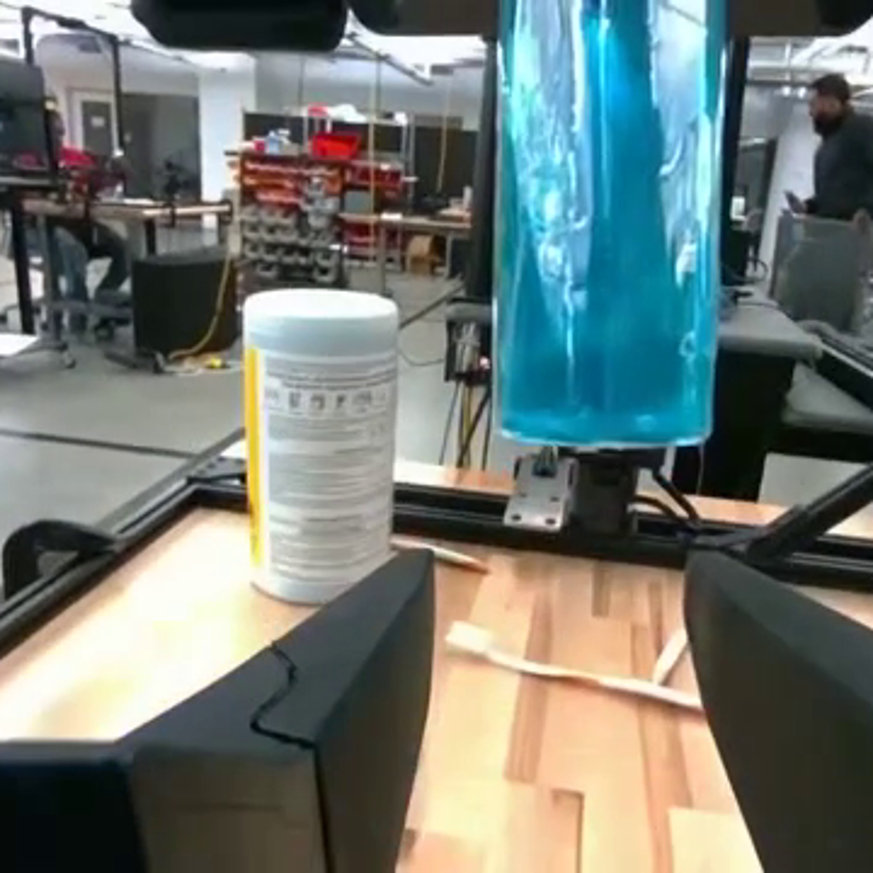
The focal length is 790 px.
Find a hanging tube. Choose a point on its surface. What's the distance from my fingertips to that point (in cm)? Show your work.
Where the fingertips would meet: at (562, 579), depth ≈ 11.0 cm
Hanging tube: at (605, 219), depth ≈ 6.7 cm
Ahead = object depth - fingertip depth = 6.7 - 11.0 = -4.3 cm
Right of the fingertips ≈ 0.0 cm
Down from the fingertips ≈ -3.8 cm
Straight-line distance = √(ahead² + right² + down²) = √((-4.3)² + 0.0² + (-3.8)²) = 5.7 cm
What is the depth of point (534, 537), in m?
0.660
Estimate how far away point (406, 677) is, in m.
0.086
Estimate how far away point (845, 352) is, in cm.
103.3
